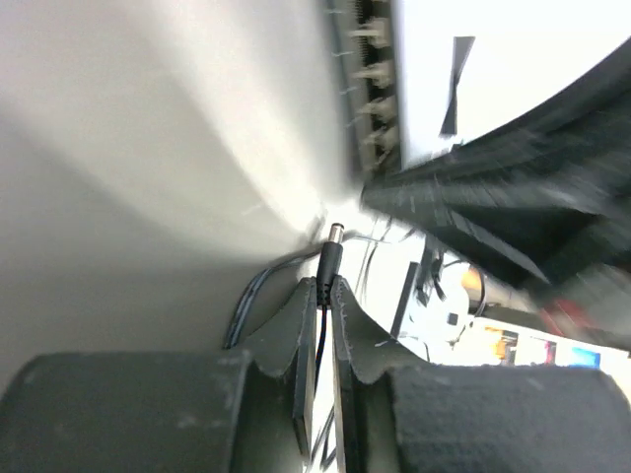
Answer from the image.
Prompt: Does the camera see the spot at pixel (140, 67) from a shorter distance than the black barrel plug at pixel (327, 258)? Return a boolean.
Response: true

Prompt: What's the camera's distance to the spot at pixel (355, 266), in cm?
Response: 21.3 centimetres

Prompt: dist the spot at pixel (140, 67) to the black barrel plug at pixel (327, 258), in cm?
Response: 9.3 centimetres

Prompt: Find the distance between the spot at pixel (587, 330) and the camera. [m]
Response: 0.136 metres

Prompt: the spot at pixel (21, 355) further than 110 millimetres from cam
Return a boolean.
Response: false

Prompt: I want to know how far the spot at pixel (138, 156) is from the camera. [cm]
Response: 7.4 centimetres

